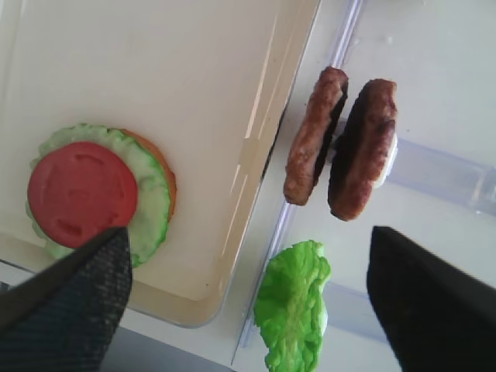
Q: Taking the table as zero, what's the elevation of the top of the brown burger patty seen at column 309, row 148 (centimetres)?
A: 9.3 centimetres
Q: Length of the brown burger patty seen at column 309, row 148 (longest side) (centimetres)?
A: 8.3 centimetres
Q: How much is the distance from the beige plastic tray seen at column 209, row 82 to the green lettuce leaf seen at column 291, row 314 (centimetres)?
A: 18.7 centimetres
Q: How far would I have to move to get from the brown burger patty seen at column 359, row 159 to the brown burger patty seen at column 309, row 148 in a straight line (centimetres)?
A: 2.7 centimetres
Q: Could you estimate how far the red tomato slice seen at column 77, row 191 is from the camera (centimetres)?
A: 28.7 centimetres
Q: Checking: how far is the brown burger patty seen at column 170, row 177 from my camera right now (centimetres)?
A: 29.9 centimetres
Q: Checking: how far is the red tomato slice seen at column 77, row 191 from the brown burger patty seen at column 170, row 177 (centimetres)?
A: 6.9 centimetres
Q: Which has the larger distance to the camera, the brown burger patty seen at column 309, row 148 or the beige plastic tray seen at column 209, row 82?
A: The beige plastic tray
